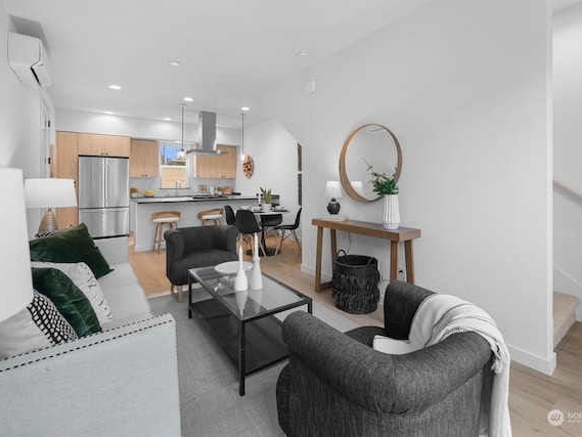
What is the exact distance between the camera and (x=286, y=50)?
3501mm

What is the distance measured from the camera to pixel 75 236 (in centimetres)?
238

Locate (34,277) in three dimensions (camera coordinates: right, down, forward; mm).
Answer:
(-1060, 246, 1322)

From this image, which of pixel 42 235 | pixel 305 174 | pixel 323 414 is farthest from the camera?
pixel 305 174

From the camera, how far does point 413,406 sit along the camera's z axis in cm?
85

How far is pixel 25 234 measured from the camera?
738 mm

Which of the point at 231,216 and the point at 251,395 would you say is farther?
the point at 231,216

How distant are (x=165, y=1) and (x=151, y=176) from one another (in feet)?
18.5

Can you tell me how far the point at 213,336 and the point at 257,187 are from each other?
5667mm

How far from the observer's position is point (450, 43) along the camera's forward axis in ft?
7.99

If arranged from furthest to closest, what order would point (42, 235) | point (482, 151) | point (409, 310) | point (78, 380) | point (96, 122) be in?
point (96, 122)
point (42, 235)
point (482, 151)
point (409, 310)
point (78, 380)

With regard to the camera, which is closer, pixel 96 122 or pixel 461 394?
pixel 461 394

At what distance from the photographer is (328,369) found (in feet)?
3.40

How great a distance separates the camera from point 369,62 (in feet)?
10.3

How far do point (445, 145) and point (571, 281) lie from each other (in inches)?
69.0

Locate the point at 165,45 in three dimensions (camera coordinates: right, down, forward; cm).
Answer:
(-135, -186, 339)

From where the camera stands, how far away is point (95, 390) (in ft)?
3.18

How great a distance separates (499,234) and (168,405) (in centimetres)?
231

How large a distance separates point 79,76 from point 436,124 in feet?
15.3

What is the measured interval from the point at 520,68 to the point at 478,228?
3.72 ft

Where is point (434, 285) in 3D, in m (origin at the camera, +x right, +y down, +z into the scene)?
(1.27, 0.59, 2.72)

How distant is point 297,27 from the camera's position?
9.81ft

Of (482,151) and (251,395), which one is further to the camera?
(482,151)
